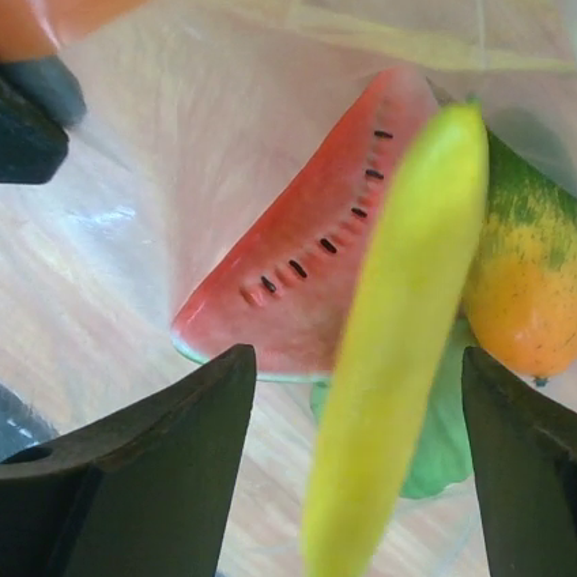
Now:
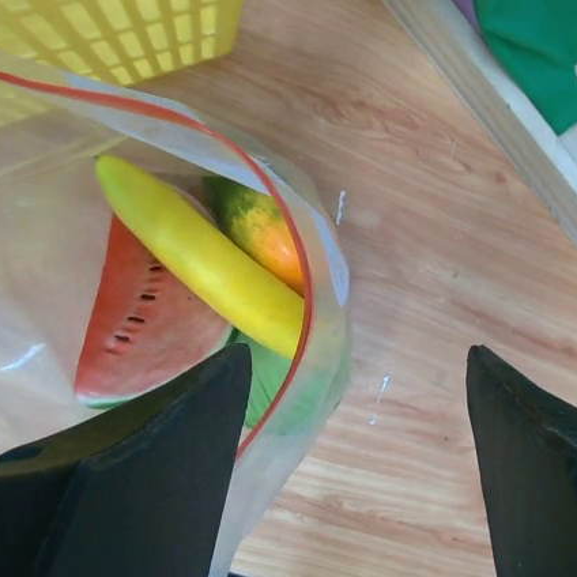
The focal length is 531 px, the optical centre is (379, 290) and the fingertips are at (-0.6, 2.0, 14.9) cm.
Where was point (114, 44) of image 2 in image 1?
out of view
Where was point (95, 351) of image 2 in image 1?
[227, 284]
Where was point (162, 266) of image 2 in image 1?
[368, 214]
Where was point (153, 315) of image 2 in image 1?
[320, 274]
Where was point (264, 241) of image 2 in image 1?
[511, 278]
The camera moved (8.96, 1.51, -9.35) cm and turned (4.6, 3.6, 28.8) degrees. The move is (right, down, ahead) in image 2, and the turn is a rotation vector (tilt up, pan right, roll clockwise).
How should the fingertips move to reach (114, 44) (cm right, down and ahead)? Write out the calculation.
Match in image 1: out of view, so can't triangulate
Estimated depth ≈ 29.8 cm
Right of the camera ≈ -15.1 cm
Down from the camera ≈ -14.0 cm
From the fingertips = (right, down, depth) − fingertips = (-15.1, -14.0, 29.8) − (-0.6, 2.0, 14.9) = (-14.5, -16.0, 14.9) cm
Between the fingers? no
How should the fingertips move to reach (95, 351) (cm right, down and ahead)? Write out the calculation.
Match in image 1: (227, 284)
Lens distortion: small
Without the rotation = (227, 284) rotated by (-4.6, -3.6, -28.8) degrees = (217, 410)
Shift in x = 217 − 95 = 122 px
Pixels from centre = 217 − 379 = -162 px
Depth = (focal length × move right − pixels from centre × move ahead) ÷ shift = (531 × 8.96 − (-162) × (-9.35)) ÷ 122 = (4757.76 − 1514.7) ÷ 122 = 3243.06 ÷ 122 = 26.6 cm
Right of the camera ≈ -14.4 cm
Down from the camera ≈ 3.1 cm
From the fingertips = (right, down, depth) − fingertips = (-14.4, 3.1, 26.6) − (-0.6, 2.0, 14.9) = (-13.8, 1.1, 11.7) cm
Between the fingers? no
